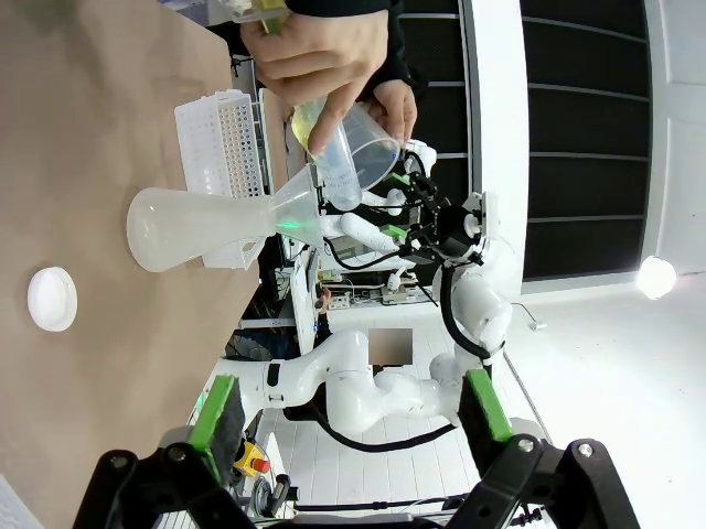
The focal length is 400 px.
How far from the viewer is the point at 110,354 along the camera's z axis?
352 millimetres

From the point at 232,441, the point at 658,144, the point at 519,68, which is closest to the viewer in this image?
the point at 232,441

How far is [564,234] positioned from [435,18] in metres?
3.10

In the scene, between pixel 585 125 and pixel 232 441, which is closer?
pixel 232 441

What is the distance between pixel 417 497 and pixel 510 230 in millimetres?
3285

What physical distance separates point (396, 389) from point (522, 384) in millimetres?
3152

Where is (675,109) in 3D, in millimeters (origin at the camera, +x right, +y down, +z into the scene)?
(4089, -2046, 3520)

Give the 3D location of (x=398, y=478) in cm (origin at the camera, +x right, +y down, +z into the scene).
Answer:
(35.2, 154.6, 269.5)

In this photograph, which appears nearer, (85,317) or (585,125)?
(85,317)

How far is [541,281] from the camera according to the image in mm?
4923

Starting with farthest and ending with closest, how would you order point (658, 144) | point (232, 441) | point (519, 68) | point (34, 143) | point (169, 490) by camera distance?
point (658, 144) > point (519, 68) > point (34, 143) > point (232, 441) > point (169, 490)

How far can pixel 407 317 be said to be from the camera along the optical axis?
4.75 metres

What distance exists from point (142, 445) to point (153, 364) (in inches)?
4.04

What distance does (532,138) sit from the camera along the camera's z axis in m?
4.14

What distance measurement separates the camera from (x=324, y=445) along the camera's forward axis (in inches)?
119.53

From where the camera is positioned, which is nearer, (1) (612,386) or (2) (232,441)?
(2) (232,441)

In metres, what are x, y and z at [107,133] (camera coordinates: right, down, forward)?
(-0.264, -0.149, 0.358)

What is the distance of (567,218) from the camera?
4.59 metres

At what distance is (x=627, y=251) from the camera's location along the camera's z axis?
482.9cm

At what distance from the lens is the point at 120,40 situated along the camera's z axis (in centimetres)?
36.1

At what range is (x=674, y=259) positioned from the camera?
4.10 m

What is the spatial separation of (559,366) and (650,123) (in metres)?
3.50

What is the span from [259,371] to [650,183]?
5772 millimetres
